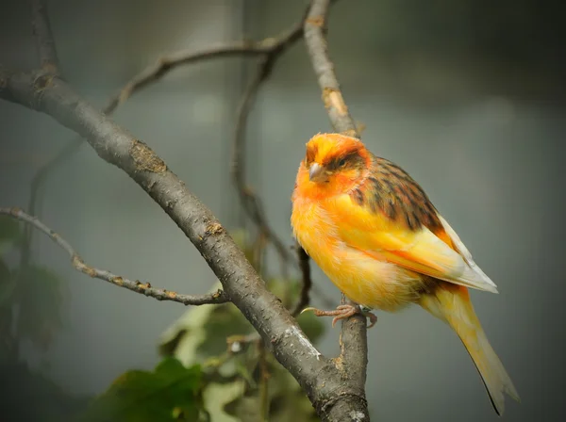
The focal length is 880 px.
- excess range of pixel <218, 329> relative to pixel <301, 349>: 16 cm
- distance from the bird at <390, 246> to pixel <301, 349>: 8 cm
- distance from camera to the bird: 32 cm
